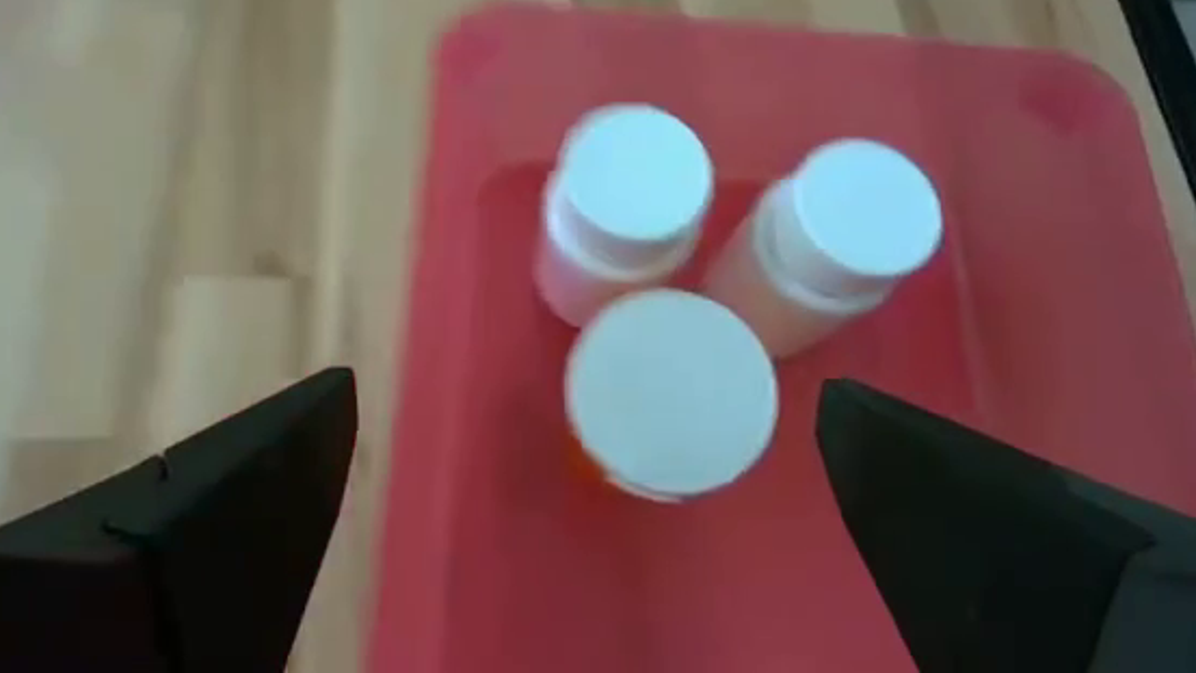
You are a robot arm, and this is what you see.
Q1. Image-space vertical direction needed to move the white bottle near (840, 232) onto the white cap near (671, 394): up or down? Answer in JSON.
A1. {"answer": "down"}

Q2. Compared with 100 millimetres, is the white cap near (671, 394) wider? Answer in JSON.
A2. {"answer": false}

